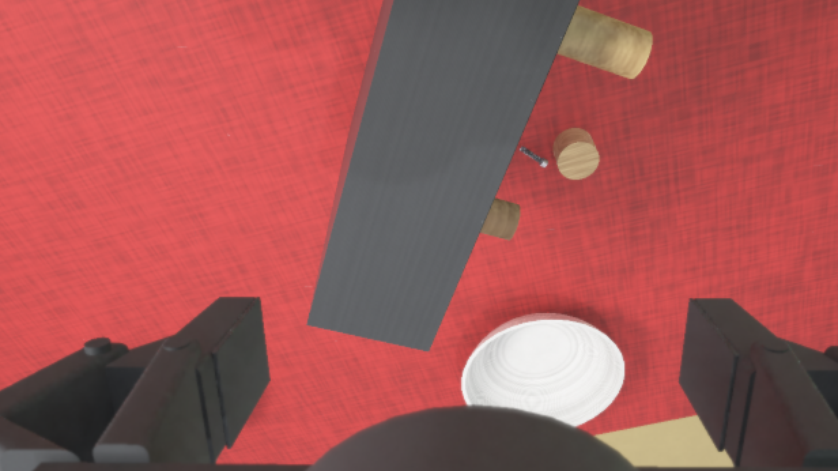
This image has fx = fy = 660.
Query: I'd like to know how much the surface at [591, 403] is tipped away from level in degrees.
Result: 64
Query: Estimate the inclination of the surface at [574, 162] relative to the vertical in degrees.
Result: 90
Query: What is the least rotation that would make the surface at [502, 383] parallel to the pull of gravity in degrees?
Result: 48
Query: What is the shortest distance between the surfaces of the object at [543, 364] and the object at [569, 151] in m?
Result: 0.11
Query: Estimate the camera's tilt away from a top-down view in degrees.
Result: 34
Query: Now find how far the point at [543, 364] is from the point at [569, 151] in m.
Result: 0.22
